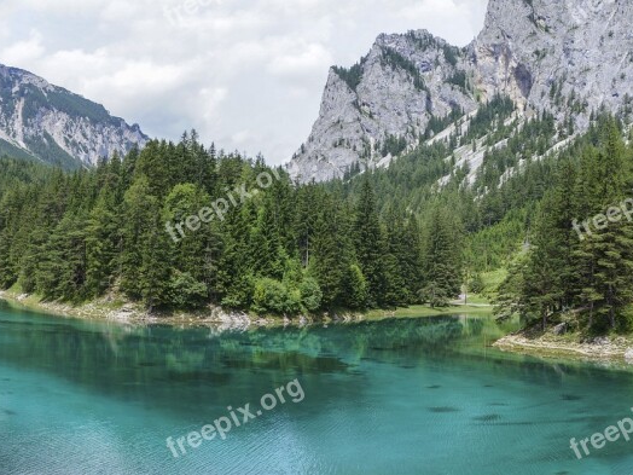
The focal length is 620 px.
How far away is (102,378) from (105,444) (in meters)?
15.7

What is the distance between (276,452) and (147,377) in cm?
1838

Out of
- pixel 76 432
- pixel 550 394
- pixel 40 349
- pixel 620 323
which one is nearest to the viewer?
pixel 76 432

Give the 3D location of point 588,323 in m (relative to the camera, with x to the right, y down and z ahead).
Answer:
(27.03, 8.58, 64.60)

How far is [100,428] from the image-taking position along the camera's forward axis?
3041 cm

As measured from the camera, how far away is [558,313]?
230 ft

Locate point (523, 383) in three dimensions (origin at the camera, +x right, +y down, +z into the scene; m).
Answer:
(15.51, 11.04, 48.34)

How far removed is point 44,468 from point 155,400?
13.1m

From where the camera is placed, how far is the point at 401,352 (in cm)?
6480

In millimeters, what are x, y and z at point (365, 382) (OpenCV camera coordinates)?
(3632, 11009, 47479)

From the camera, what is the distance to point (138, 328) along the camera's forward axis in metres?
74.7

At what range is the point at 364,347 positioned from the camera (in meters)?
67.6

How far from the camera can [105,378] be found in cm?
4273

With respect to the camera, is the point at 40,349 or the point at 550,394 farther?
the point at 40,349

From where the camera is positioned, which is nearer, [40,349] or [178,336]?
[40,349]

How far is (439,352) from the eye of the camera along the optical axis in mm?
65160

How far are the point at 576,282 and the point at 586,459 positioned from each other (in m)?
40.5

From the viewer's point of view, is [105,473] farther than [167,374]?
No

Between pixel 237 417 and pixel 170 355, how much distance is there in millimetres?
21876

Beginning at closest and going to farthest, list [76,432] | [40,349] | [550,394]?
[76,432]
[550,394]
[40,349]

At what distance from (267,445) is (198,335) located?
43.1 m

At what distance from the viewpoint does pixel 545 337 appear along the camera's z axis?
2640 inches

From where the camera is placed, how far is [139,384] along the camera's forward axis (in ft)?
136
